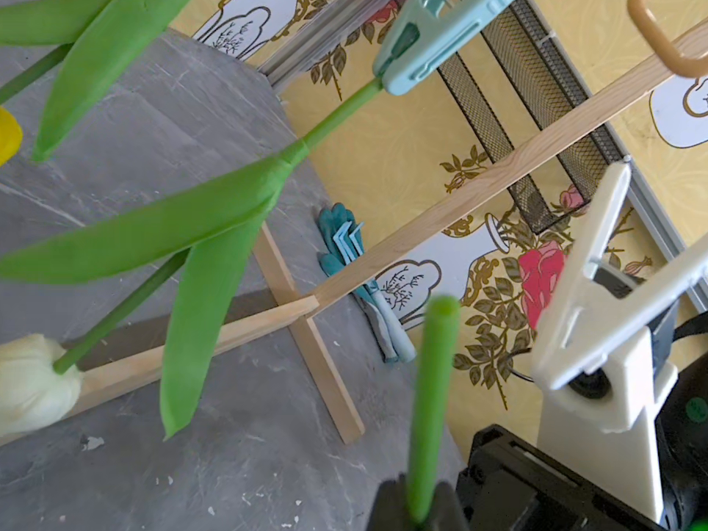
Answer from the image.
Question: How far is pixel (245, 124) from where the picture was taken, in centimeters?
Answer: 67.8

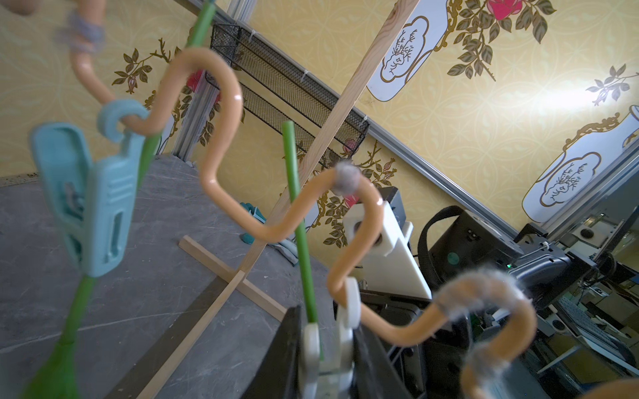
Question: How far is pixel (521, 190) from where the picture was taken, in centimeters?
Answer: 63.2

